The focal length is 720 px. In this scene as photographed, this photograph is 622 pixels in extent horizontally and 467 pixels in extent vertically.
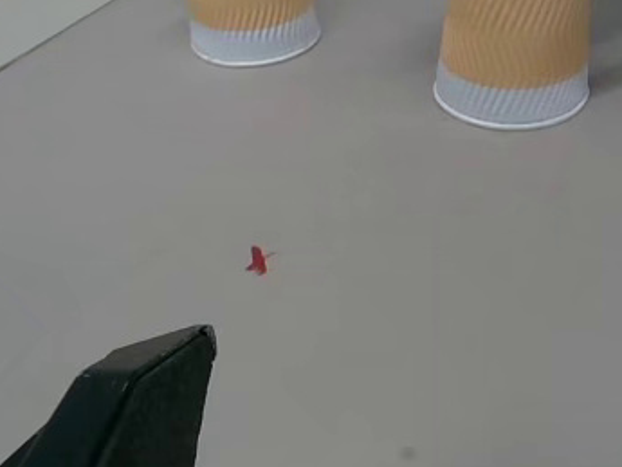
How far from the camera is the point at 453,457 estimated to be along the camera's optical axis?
193mm

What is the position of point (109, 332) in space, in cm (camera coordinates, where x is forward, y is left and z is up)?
(24.9, 6.8, -3.4)

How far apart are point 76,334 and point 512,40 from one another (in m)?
0.208

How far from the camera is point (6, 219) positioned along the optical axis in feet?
1.001

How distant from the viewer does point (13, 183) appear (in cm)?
32.4

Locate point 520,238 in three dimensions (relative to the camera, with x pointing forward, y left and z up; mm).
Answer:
(261, -78, -2)

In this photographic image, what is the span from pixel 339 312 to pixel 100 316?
84 millimetres

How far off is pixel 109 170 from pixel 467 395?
0.192 metres

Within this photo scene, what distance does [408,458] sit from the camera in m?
0.195

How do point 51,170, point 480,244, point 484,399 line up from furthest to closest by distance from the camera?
point 51,170
point 480,244
point 484,399

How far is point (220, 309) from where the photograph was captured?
0.250m

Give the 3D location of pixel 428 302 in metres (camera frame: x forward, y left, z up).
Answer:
(0.242, -0.040, -0.024)

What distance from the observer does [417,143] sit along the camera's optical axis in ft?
1.035

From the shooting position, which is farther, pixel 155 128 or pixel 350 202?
pixel 155 128

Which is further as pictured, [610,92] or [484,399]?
[610,92]

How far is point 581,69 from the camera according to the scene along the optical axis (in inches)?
12.56

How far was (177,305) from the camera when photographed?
0.835 feet

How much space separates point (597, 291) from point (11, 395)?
196 millimetres

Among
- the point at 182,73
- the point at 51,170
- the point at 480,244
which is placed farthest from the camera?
the point at 182,73

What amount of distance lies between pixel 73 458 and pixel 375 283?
0.623 ft

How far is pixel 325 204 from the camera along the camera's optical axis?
11.39 inches

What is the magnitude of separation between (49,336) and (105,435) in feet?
0.639

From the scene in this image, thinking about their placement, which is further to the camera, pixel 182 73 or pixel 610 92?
pixel 182 73
